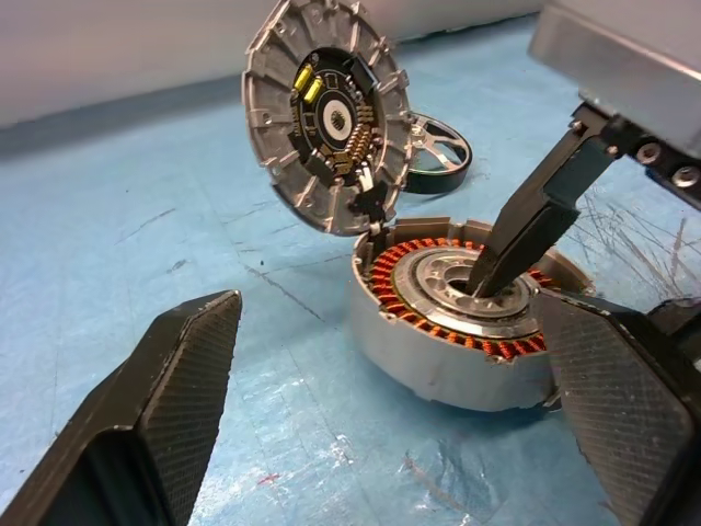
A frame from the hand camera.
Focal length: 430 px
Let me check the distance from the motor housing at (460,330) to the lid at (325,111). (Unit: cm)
The segment joining the motor housing at (460,330) and the lid at (325,111) has a length of 10.6 cm.
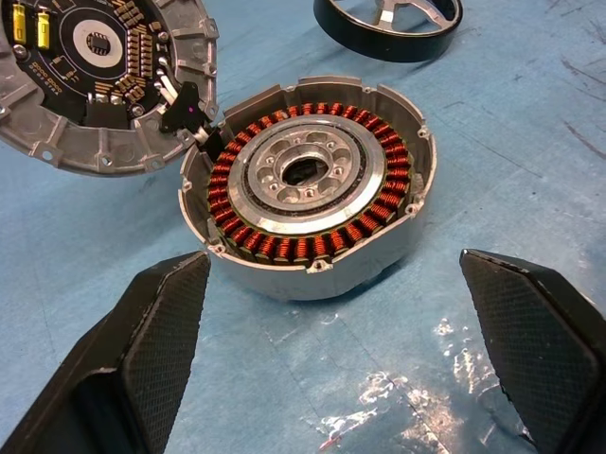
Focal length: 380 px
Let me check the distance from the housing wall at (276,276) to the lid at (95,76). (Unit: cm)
The segment joining the housing wall at (276,276) and the lid at (95,76) has a length of 9.7 cm.
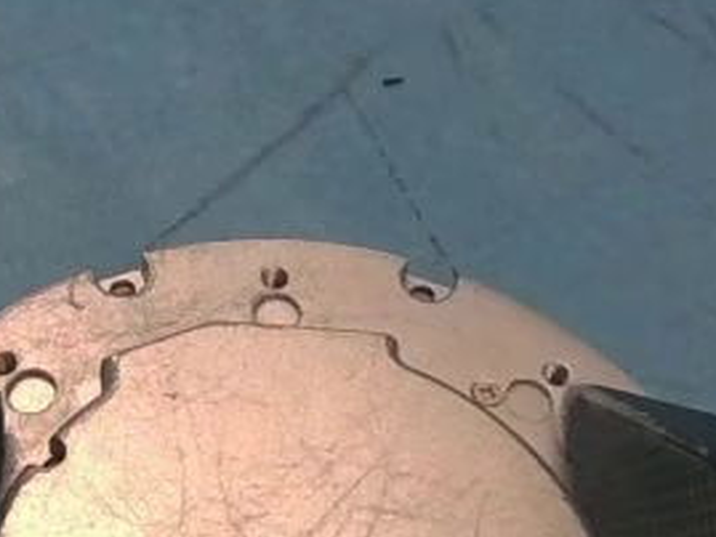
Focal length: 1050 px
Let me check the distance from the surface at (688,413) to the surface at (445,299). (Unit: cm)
The segment joining the surface at (688,413) and the surface at (445,299) has a length of 3.1 cm.
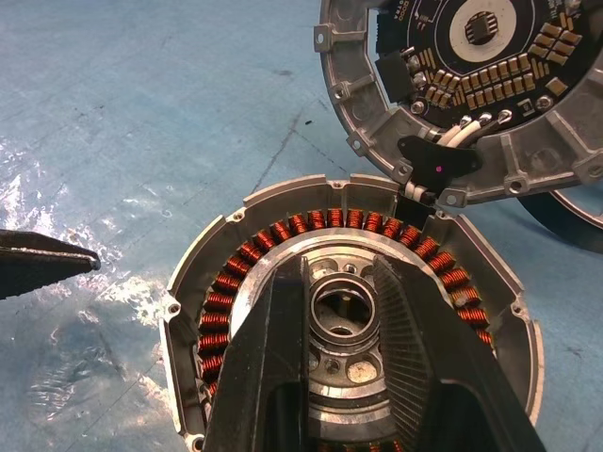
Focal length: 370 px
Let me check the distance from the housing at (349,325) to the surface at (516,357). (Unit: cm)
The segment joining the housing at (349,325) and the surface at (516,357) has a length of 4.2 cm.
